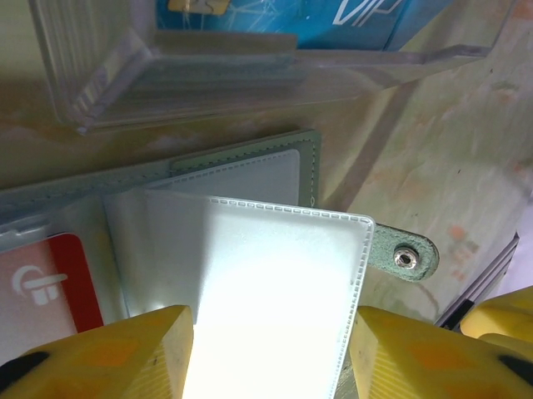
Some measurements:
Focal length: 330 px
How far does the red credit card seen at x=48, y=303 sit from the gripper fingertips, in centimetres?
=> Estimated at 5.5 cm.
